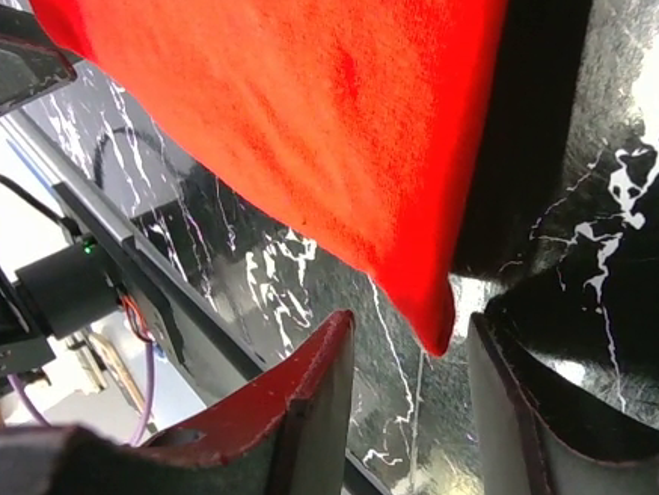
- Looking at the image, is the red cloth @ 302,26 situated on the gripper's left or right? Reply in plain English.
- With the gripper as reference, the red cloth @ 302,26 sits to the left.
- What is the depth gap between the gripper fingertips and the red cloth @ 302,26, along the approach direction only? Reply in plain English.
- To be level with the red cloth @ 302,26, the gripper must still advance 3.4 centimetres.
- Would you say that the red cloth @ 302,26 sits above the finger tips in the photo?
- Yes.
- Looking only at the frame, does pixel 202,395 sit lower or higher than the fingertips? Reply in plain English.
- Pixel 202,395 is lower in the frame.
